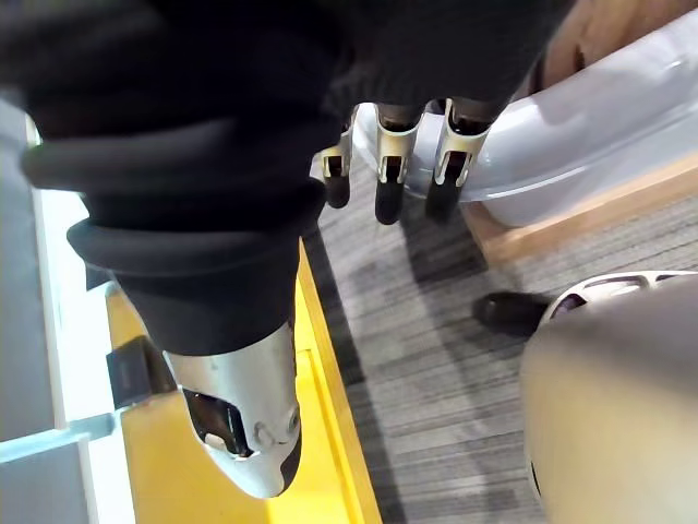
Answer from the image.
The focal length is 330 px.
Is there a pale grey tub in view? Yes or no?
Yes.

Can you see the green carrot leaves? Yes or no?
No.

